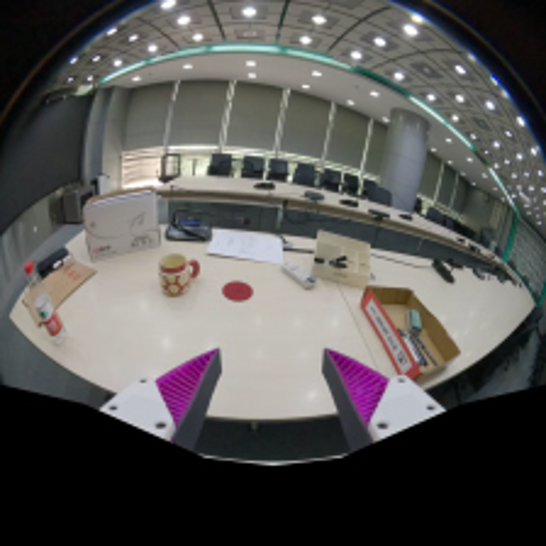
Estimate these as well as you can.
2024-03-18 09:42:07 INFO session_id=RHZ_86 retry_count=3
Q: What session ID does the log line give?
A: RHZ_86
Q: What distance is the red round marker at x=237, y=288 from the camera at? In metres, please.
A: 0.63
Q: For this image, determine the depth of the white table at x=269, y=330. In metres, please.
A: 0.51
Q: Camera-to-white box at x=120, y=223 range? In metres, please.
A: 0.61
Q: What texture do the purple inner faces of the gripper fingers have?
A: Parallel ridges
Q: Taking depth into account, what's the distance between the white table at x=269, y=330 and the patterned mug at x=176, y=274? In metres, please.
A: 0.28
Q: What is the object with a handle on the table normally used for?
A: It is normally used for drinking hot drinks such as coffee or tea.
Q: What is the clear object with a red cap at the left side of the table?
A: It is a plastic bottle.
